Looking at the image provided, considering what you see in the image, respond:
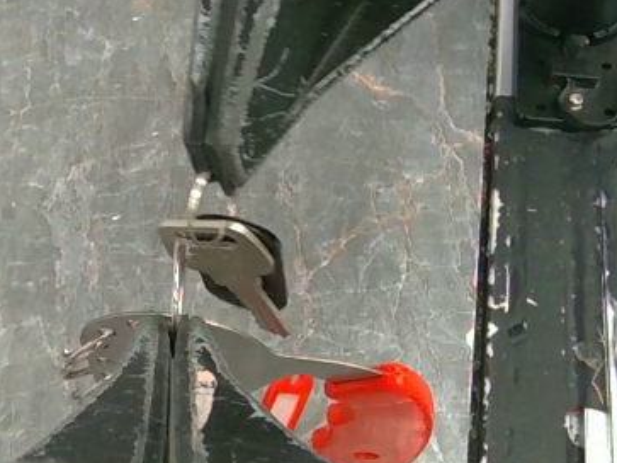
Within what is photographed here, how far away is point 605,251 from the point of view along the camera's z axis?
0.449 m

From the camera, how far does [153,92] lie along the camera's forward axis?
1.728 ft

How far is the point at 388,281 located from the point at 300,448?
0.358m

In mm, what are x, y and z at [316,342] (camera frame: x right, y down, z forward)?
(3, 63, 419)

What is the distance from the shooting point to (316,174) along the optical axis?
0.484 metres

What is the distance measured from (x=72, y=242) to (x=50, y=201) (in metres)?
0.039

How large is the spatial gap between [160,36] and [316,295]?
9.98 inches

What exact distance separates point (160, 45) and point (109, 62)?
0.041 m

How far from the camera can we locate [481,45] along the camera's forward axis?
1.784 feet

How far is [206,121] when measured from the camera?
0.457ft

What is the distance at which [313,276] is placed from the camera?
0.442 m

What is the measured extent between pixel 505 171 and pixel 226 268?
0.354m

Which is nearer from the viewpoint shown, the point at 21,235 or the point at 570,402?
the point at 570,402

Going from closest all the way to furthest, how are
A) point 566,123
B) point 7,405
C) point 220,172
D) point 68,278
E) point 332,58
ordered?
point 220,172
point 332,58
point 7,405
point 68,278
point 566,123

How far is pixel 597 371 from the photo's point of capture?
0.410 metres

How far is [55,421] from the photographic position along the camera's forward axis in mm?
392

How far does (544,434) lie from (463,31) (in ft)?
0.959

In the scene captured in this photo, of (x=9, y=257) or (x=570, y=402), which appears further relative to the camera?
(x=9, y=257)

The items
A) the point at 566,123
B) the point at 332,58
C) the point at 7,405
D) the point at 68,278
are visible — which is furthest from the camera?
the point at 566,123

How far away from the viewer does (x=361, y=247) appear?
1.487ft

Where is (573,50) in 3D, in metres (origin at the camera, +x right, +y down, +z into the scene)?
(0.169, -0.118, 0.516)

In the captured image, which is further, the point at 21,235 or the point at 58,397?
the point at 21,235

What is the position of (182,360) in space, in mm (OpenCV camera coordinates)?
(-21, 21, 117)
